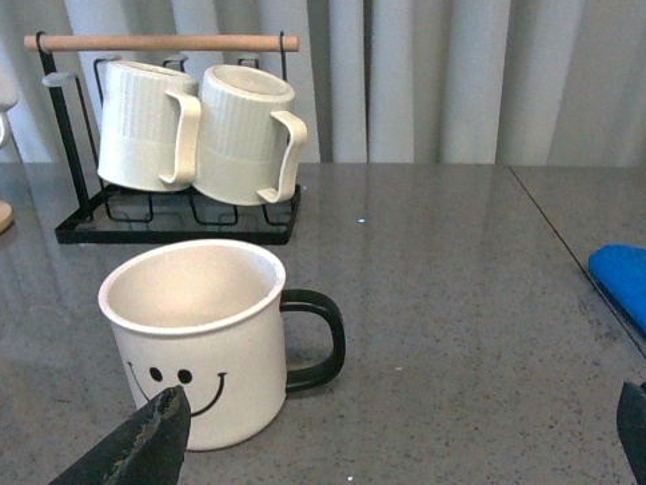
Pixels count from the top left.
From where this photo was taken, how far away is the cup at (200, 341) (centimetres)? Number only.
24.6
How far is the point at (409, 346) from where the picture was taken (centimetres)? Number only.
36.5
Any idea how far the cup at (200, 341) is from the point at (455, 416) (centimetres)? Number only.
15.7
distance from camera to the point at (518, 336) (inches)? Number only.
14.7
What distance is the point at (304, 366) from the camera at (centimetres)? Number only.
35.1
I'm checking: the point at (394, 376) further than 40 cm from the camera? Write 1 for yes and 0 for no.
0
